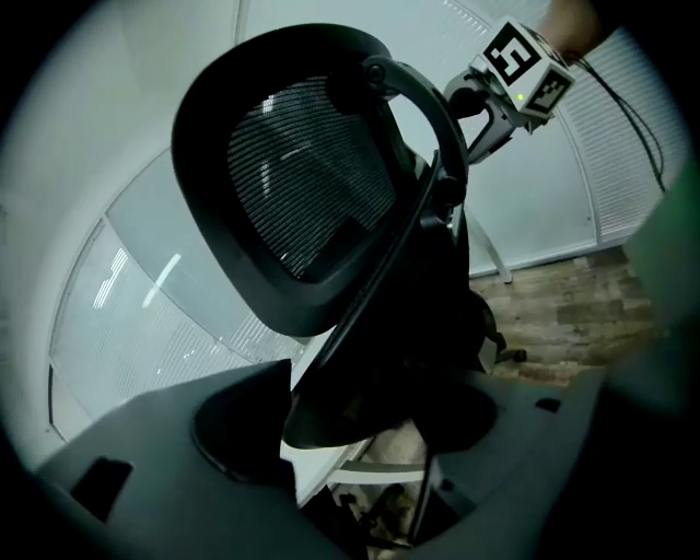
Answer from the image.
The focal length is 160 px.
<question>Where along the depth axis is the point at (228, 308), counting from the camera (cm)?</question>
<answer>72.0 cm</answer>
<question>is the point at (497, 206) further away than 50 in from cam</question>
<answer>No</answer>
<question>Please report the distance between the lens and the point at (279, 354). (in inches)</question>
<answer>31.5 in</answer>
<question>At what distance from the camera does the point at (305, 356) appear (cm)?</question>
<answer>81.1 cm</answer>
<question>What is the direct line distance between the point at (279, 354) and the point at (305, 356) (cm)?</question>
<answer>14.4 cm</answer>
